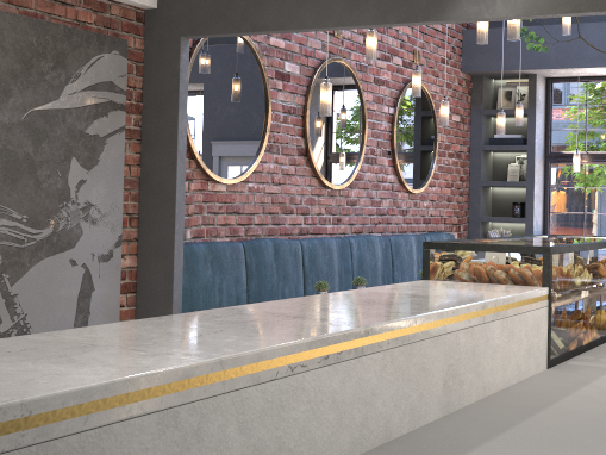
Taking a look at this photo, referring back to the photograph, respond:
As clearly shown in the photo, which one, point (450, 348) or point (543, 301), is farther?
point (543, 301)

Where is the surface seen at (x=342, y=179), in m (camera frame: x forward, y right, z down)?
(9.59, 0.36, -0.44)

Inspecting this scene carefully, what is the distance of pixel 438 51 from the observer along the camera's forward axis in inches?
456

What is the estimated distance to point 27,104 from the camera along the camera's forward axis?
6.06 metres

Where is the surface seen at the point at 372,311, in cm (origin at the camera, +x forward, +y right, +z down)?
(288, 19, 23)

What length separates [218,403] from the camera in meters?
1.98

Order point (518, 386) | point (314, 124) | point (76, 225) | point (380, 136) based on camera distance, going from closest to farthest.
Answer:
point (518, 386)
point (76, 225)
point (314, 124)
point (380, 136)

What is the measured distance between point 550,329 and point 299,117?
527 cm

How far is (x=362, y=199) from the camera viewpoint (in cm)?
1003

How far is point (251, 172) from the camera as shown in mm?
8190

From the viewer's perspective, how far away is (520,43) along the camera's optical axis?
10745 millimetres

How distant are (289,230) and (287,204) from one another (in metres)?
0.22

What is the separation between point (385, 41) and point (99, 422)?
898cm

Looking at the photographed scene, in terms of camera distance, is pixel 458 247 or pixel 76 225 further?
pixel 76 225

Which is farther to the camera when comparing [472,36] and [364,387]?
[472,36]

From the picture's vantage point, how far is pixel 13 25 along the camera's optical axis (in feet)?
19.5

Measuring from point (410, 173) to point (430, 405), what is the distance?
814 cm

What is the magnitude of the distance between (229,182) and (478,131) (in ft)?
17.5

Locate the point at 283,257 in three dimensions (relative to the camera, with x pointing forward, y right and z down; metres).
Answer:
(8.39, -0.15, 0.24)

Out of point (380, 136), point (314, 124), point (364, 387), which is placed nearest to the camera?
point (364, 387)

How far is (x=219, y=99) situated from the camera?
780cm

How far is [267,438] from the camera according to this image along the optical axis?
2.14 metres

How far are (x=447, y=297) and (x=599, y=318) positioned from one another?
4.87ft
